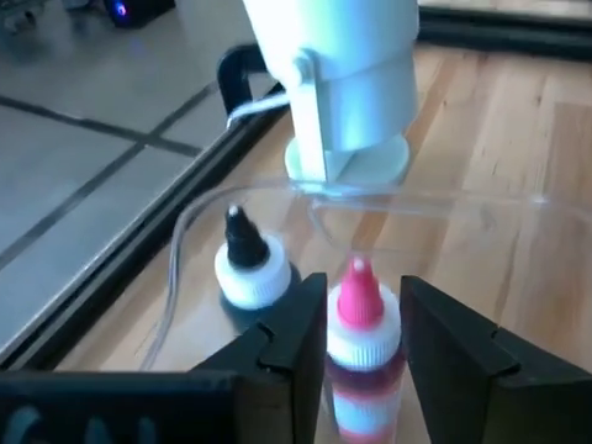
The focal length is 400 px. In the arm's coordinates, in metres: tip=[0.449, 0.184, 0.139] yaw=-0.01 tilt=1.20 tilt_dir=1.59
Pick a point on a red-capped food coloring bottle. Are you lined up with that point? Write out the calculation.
Red-capped food coloring bottle: at (358, 333)
Going straight down, the gripper lands at: (371, 295)
Offset right in the image ≈ -0.005 m
Offset up in the image ≈ -0.007 m
Image right, in the arm's axes = (cos(yaw), sin(yaw)) = (cos(-0.01), sin(-0.01)) = (1.000, -0.010)
Image up, in the arm's axes = (-sin(yaw), cos(yaw)) = (0.010, 1.000)
Move = offset right × image right + offset up × image up = -0.005 × (1.000, -0.010) + (-0.007) × (0.010, 1.000) = (-0.005, -0.007) m
Target = tip + move = (0.449, 0.184) + (-0.005, -0.007) = (0.444, 0.177) m
Distance to move = √((-0.005)² + (-0.007)²) = 0.009 m
Lined up (within 0.02 m)? 0.009 < 0.02, so yes
